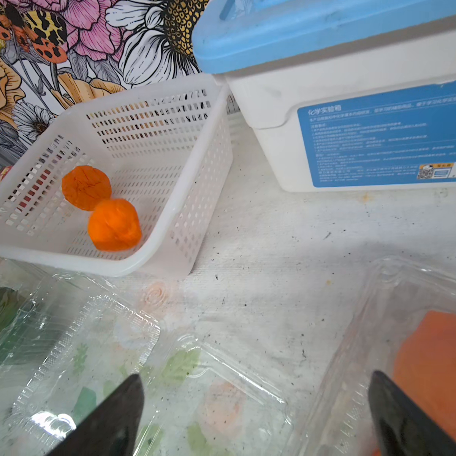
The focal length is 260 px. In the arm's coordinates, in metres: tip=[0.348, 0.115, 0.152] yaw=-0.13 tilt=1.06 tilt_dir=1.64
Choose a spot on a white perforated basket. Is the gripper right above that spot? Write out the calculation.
White perforated basket: pixel (150, 133)
Where the gripper would land: (315, 399)
Gap right in the picture ≈ -0.226 m
Gap up in the picture ≈ 0.362 m
Picture right, in the arm's axes = (cos(yaw), sin(yaw)) = (cos(-0.13), sin(-0.13)) = (0.992, -0.130)
Picture up, in the arm's axes = (-sin(yaw), cos(yaw)) = (0.130, 0.992)
Move = gap right * picture right + gap up * picture up = -0.226 * (0.992, -0.130) + 0.362 * (0.130, 0.992) = (-0.177, 0.388) m
Target = tip + move = (0.348, 0.115) + (-0.177, 0.388) = (0.171, 0.503) m
Distance to move = sqrt((-0.177)^2 + 0.388^2) = 0.426 m
Lined up (within 0.02 m)? 0.426 >= 0.02, so no
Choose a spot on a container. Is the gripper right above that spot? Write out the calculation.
Container: pixel (396, 94)
Where the gripper would land: (315, 399)
Gap right in the picture ≈ 0.099 m
Gap up in the picture ≈ 0.179 m
Picture right, in the arm's axes = (cos(yaw), sin(yaw)) = (cos(-0.13), sin(-0.13)) = (0.992, -0.130)
Picture up, in the arm's axes = (-sin(yaw), cos(yaw)) = (0.130, 0.992)
Move = gap right * picture right + gap up * picture up = 0.099 * (0.992, -0.130) + 0.179 * (0.130, 0.992) = (0.121, 0.165) m
Target = tip + move = (0.348, 0.115) + (0.121, 0.165) = (0.469, 0.280) m
Distance to move = sqrt(0.121^2 + 0.165^2) = 0.205 m
Lined up (within 0.02 m)? 0.205 >= 0.02, so no
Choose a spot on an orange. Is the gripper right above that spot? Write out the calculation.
Orange: pixel (114, 231)
Where the gripper would land: (315, 399)
Gap right in the picture ≈ -0.223 m
Gap up in the picture ≈ 0.171 m
Picture right, in the arm's axes = (cos(yaw), sin(yaw)) = (cos(-0.13), sin(-0.13)) = (0.992, -0.130)
Picture up, in the arm's axes = (-sin(yaw), cos(yaw)) = (0.130, 0.992)
Move = gap right * picture right + gap up * picture up = -0.223 * (0.992, -0.130) + 0.171 * (0.130, 0.992) = (-0.199, 0.199) m
Target = tip + move = (0.348, 0.115) + (-0.199, 0.199) = (0.149, 0.314) m
Distance to move = sqrt((-0.199)^2 + 0.199^2) = 0.281 m
Lined up (within 0.02 m)? 0.281 >= 0.02, so no
